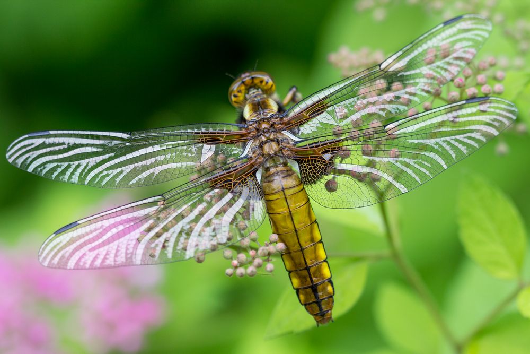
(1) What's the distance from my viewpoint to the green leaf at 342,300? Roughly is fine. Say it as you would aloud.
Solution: twelve centimetres
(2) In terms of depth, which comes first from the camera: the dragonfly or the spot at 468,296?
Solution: the dragonfly
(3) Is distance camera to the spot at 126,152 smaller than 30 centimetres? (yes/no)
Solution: yes
